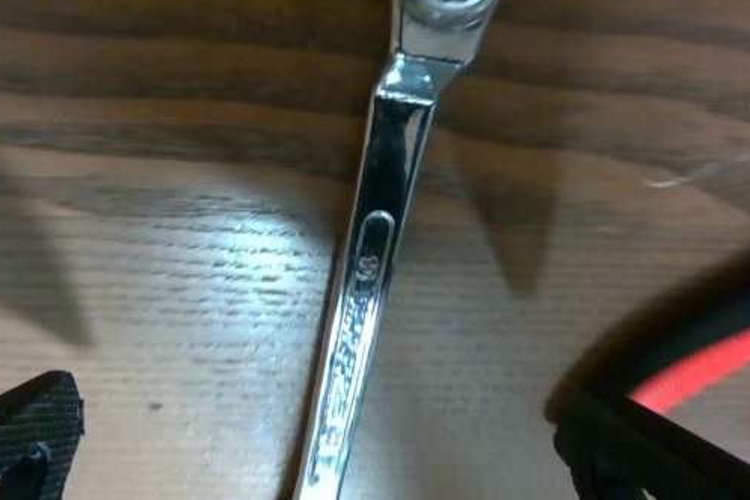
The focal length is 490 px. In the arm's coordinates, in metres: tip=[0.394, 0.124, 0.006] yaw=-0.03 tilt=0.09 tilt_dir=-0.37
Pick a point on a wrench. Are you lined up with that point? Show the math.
Wrench: pixel (438, 26)
Spot straight below the gripper: (314, 355)
Error right in the image: about 0.018 m
Error up in the image: about 0.067 m
Image right, in the arm's axes = (cos(yaw), sin(yaw)) = (cos(-0.03), sin(-0.03)) = (1.000, -0.030)
Image up, in the arm's axes = (-sin(yaw), cos(yaw)) = (0.030, 1.000)
Move = error right * image right + error up * image up = 0.018 * (1.000, -0.030) + 0.067 * (0.030, 1.000) = (0.020, 0.066) m
Goal = tip + move = (0.394, 0.124) + (0.020, 0.066) = (0.414, 0.190) m
Distance to move = sqrt(0.020^2 + 0.066^2) = 0.069 m
Lined up (within 0.02 m)? 0.069 >= 0.02, so no
